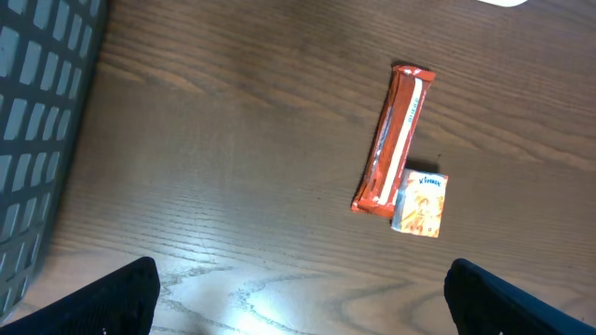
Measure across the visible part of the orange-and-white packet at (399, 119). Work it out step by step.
Actual span ≈ 17.7 cm
Endpoints: (371, 213), (415, 67)
Apparent span = √((415 − 371)² + (213 − 67)²) = 152 px
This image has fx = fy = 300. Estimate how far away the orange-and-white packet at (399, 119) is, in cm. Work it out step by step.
Depth = focal length × actual span ÷ apparent span = 300 × 17.7 ÷ 152 = 34.9 cm
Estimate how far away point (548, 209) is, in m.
0.42
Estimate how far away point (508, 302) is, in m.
0.07
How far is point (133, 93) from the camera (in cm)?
30.7
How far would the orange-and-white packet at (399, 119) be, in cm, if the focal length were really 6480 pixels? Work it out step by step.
Depth = focal length × actual span ÷ apparent span = 6480 × 17.7 ÷ 152 = 754.6 cm
